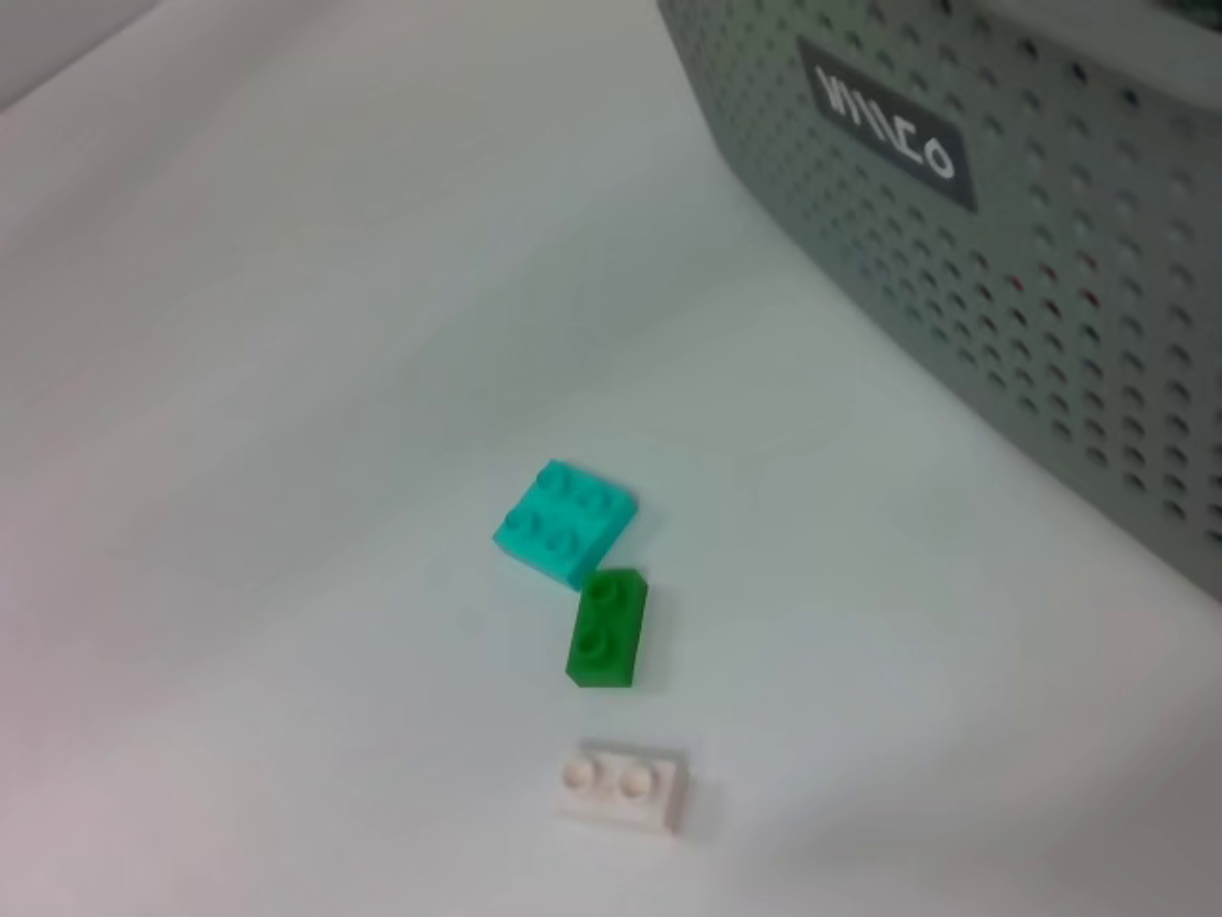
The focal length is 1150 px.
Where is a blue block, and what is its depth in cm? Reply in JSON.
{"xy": [569, 516], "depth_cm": 33.6}
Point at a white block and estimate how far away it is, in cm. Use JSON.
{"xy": [613, 788], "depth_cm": 28.4}
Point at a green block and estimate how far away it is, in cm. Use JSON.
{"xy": [600, 654], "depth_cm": 30.4}
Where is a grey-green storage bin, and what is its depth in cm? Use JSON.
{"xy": [995, 167], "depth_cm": 21.1}
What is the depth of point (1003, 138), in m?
0.202
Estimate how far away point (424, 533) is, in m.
0.366
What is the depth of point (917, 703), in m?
0.276
